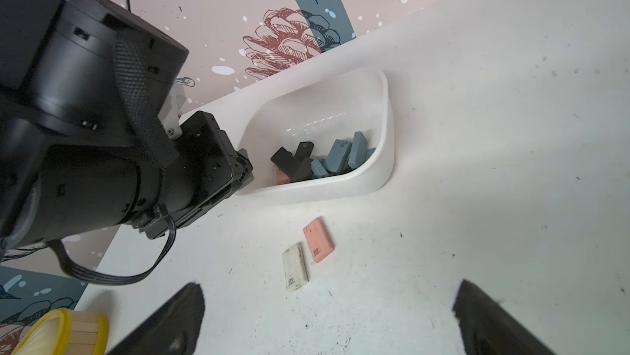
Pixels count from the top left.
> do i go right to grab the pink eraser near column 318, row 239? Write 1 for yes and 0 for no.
0
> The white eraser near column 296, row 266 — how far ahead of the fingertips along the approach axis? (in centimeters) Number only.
15.4
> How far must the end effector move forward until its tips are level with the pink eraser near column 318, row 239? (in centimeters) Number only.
17.2
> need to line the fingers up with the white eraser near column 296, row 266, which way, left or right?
left
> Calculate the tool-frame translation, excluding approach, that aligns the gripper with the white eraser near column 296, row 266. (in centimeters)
3.8 left and 16.7 down
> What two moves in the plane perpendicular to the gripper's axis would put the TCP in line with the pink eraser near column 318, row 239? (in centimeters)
1.3 left and 14.4 down
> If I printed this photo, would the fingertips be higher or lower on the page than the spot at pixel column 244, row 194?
lower
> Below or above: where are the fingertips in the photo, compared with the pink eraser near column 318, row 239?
below
